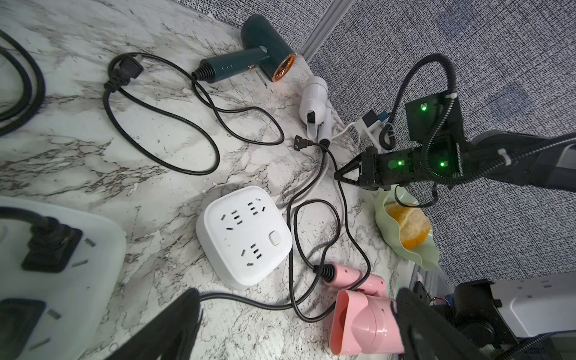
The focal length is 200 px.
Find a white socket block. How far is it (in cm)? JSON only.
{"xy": [243, 231], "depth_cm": 22.1}
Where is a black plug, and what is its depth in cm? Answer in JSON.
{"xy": [129, 69], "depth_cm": 23.2}
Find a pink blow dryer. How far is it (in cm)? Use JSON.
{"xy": [364, 331], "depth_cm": 24.7}
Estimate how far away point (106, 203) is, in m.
0.179
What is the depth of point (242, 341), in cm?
20.1
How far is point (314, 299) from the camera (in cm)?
27.7
